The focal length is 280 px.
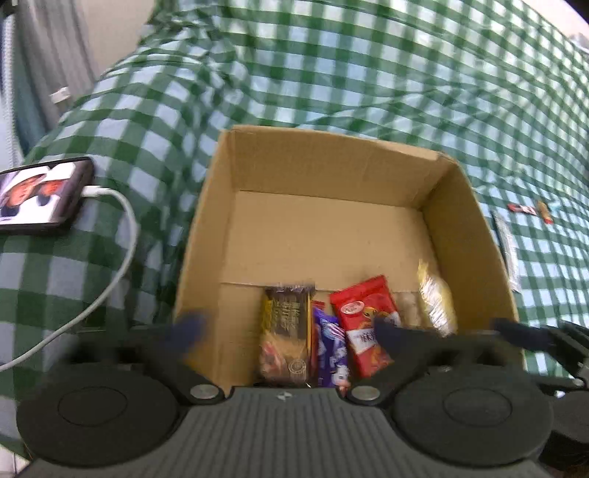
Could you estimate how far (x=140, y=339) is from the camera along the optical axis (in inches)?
3.21

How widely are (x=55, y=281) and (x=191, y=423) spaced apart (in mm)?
184

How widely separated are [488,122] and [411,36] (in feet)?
0.800

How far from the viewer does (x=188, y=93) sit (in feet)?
1.093

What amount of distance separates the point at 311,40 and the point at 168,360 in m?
0.538

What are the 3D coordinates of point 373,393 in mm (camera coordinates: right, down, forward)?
(22, 36, 58)

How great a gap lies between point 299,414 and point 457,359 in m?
0.057

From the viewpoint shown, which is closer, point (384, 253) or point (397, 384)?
point (397, 384)

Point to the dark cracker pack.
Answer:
(285, 331)

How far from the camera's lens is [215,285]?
25.5 cm

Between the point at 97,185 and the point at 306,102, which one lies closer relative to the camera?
the point at 97,185

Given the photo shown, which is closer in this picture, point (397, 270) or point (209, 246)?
point (209, 246)

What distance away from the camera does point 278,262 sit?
0.300 metres

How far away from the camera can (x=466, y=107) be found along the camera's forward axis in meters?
0.413

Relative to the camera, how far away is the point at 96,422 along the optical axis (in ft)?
0.129

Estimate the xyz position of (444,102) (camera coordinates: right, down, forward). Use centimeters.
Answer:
(30.7, -28.0, 41.3)

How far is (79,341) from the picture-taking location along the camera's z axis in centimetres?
7.2

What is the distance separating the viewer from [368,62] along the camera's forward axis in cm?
42.1

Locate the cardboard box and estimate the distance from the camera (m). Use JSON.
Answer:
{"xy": [460, 228], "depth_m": 0.270}
